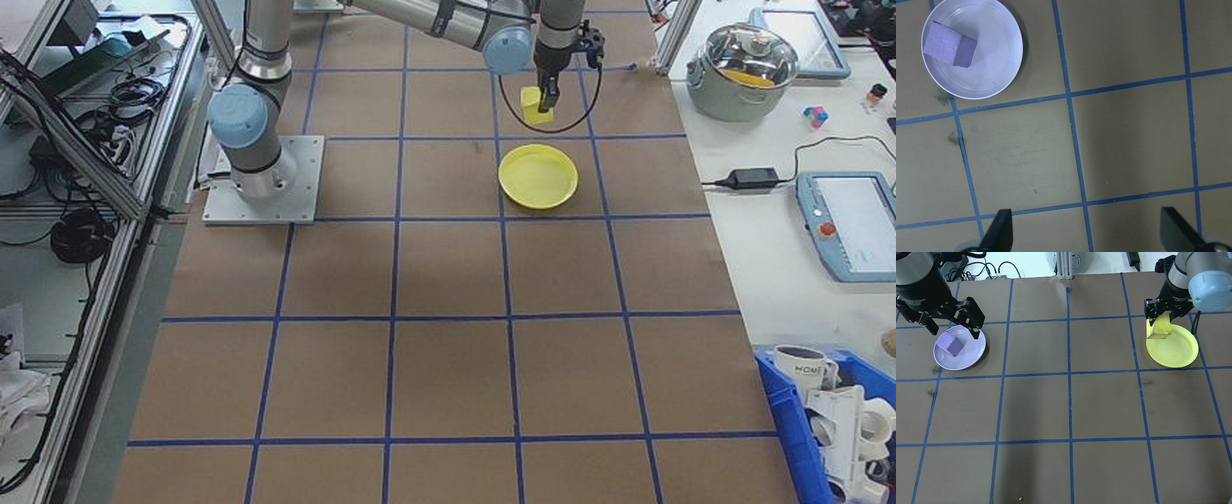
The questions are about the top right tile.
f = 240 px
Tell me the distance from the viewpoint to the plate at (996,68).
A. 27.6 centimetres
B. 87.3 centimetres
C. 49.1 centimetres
C
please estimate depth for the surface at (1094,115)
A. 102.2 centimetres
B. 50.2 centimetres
B
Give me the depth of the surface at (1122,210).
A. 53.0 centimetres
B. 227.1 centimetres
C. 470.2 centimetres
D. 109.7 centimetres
A
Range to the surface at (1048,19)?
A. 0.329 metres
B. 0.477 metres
B
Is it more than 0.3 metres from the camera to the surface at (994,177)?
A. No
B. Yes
B
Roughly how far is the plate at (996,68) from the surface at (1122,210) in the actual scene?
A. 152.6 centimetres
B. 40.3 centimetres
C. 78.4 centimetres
B
